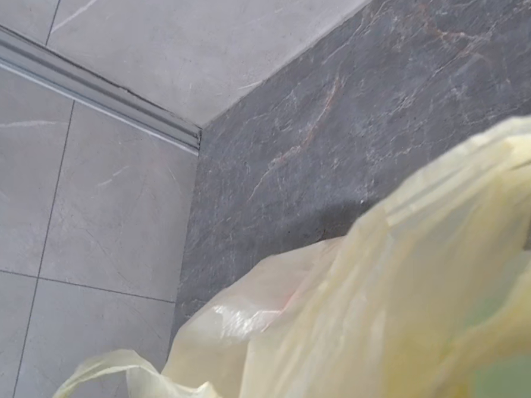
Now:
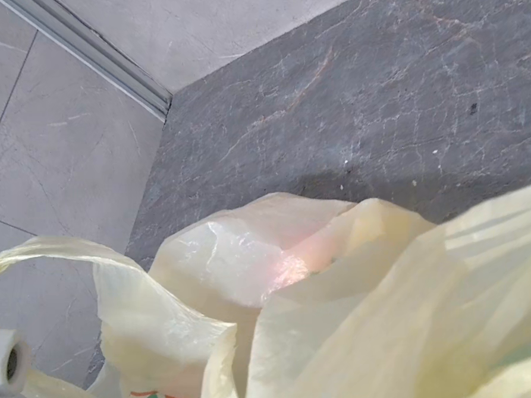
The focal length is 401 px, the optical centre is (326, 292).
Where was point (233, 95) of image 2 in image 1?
[253, 130]
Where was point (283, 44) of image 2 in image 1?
[293, 72]
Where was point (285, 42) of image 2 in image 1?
[294, 70]
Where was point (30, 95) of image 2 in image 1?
[77, 162]
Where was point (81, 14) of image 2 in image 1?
[108, 76]
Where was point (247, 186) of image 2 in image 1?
[273, 228]
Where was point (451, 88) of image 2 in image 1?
[461, 115]
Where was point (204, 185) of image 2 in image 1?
[237, 226]
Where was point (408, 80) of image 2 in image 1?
[416, 107]
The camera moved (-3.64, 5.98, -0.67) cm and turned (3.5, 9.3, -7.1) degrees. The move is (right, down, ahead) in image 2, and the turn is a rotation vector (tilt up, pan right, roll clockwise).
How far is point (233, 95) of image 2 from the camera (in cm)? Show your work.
Same point in image 1: (253, 130)
Lens distortion: small, but non-square pixels can throw off triangulation
Estimated depth ≈ 53.3 cm
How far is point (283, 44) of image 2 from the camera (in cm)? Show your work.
Same point in image 1: (293, 72)
Lens distortion: small, but non-square pixels can throw off triangulation
Estimated depth ≈ 49.0 cm
